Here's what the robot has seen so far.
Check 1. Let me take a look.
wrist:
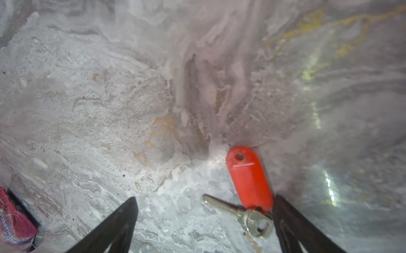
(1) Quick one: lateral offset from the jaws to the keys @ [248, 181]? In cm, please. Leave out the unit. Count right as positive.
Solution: 3.0
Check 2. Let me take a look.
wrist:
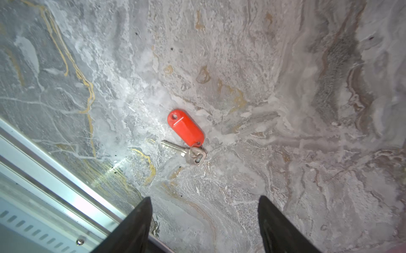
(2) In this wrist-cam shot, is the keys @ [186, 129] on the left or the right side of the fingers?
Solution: left
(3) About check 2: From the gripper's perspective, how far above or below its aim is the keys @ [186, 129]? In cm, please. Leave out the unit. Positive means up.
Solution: 1.2
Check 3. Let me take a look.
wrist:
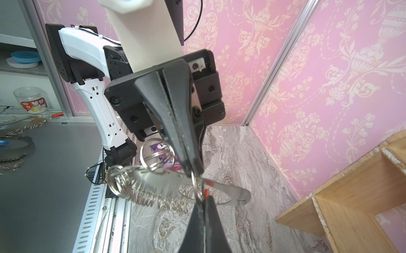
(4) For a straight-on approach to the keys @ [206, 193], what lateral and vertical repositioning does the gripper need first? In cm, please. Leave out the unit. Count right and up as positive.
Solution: [0.3, 0.5]
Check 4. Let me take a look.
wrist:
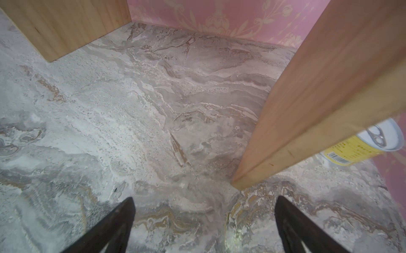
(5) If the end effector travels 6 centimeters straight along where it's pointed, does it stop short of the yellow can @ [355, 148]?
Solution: yep
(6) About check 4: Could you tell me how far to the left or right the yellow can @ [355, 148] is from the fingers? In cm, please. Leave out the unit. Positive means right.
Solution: 20.7
